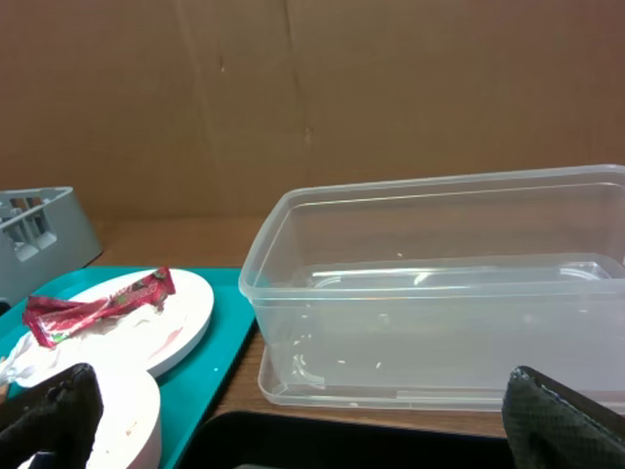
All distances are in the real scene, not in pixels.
how far is it point (445, 245) to point (491, 156)
Answer:
~0.191 metres
how far is it point (326, 378) to point (561, 235)
Answer:
~0.266 metres
how far is it point (175, 29) to point (258, 31)
Answer:
~0.117 metres
What distance is point (357, 196) from the camera at?
Answer:
~0.428 metres
Report the depth value at point (491, 156).
Answer:
~0.559 metres
Estimate how far from the lens point (561, 235) is.
Answer:
~0.409 metres
